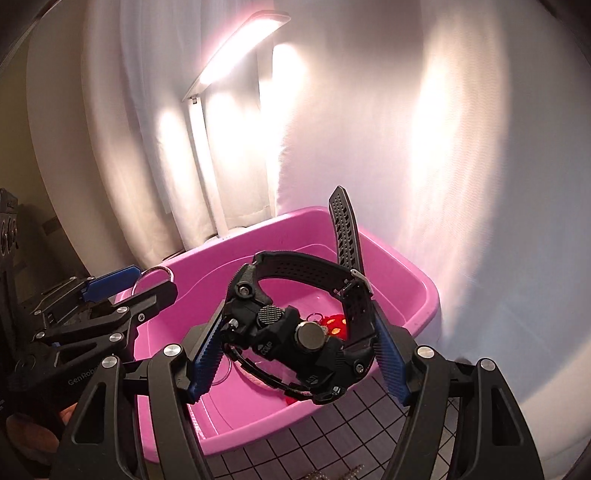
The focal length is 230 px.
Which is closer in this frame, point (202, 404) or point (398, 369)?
point (398, 369)

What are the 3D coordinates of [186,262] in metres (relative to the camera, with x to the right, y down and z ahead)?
(-0.153, 0.031, 0.298)

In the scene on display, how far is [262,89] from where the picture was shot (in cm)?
35.9

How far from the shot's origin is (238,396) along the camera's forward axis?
0.983 feet

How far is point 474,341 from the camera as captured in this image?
20.0cm

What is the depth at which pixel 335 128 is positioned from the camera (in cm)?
28.4

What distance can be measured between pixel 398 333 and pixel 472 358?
0.266 m

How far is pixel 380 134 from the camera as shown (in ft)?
0.868

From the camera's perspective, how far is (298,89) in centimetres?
23.8

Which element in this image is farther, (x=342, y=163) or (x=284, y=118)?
(x=342, y=163)

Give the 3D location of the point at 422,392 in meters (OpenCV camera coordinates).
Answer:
(0.039, 0.046, 0.051)

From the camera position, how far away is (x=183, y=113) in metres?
0.411

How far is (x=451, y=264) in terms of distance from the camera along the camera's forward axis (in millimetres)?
172

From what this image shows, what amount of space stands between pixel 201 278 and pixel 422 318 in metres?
0.295

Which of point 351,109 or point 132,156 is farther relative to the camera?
point 132,156

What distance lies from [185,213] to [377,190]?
1.366 ft

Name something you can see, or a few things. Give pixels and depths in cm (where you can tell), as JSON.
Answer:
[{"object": "pink tub", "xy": [410, 291], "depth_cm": 24.3}, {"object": "black watch", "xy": [297, 329]}]

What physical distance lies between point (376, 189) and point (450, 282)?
17.6 centimetres
